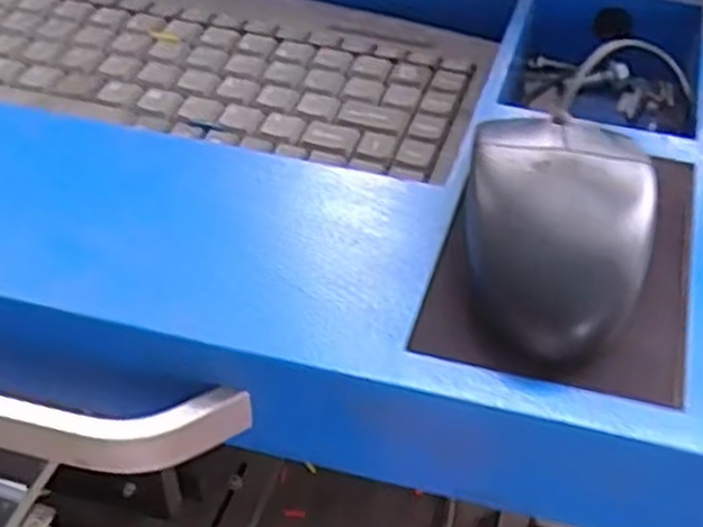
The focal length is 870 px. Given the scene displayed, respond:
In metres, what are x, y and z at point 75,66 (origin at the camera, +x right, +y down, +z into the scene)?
(-0.122, -0.086, 0.411)

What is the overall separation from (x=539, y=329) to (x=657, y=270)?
2.32 inches

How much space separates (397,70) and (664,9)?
14.4cm

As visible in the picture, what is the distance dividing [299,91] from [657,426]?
0.23 m

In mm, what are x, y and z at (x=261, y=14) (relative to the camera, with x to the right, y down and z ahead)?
(-43, -120, 445)

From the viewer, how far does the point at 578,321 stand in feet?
0.82

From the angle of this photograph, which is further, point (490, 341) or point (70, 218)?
point (70, 218)

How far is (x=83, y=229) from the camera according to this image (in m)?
0.30

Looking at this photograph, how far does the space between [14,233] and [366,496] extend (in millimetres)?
408

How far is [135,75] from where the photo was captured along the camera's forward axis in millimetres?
403

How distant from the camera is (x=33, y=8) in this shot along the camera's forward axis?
45.0 centimetres

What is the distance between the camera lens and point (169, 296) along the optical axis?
0.28 metres

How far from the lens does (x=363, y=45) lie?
42.6 centimetres

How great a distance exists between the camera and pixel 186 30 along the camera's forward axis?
1.415 ft

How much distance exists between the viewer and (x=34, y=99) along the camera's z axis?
391 millimetres

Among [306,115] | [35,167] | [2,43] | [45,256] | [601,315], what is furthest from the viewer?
[2,43]

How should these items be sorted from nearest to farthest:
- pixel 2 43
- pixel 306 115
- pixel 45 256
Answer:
pixel 45 256
pixel 306 115
pixel 2 43

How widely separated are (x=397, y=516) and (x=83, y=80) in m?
0.38

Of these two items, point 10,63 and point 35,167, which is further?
point 10,63

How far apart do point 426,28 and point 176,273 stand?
0.22 metres

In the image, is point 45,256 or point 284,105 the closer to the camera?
point 45,256

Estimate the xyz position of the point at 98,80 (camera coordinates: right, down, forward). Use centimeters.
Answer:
(-11.0, -7.9, 40.2)

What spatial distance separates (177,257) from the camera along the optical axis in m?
0.30
